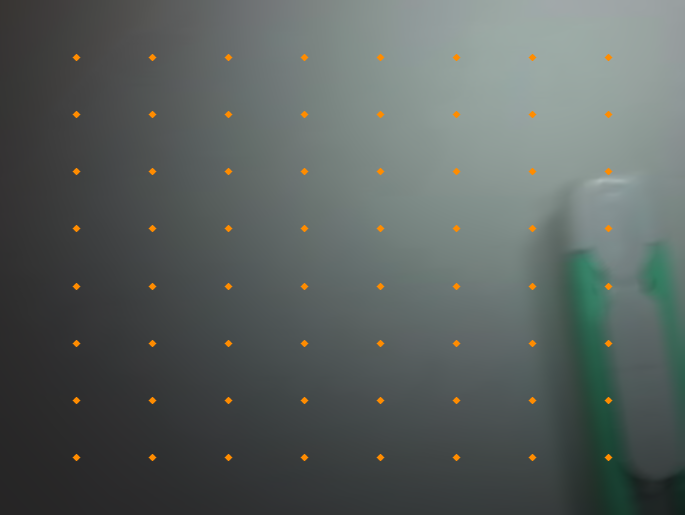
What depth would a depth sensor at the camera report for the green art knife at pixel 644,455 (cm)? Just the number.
18.9
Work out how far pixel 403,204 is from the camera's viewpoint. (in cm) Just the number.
21.1
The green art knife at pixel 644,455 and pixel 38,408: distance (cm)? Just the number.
9.6
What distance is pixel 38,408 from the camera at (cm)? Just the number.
20.8
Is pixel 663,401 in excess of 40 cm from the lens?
No.
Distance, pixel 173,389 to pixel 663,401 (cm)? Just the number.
7.8
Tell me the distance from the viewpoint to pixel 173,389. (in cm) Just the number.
20.7
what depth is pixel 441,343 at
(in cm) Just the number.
20.6
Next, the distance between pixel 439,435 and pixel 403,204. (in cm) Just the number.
3.9
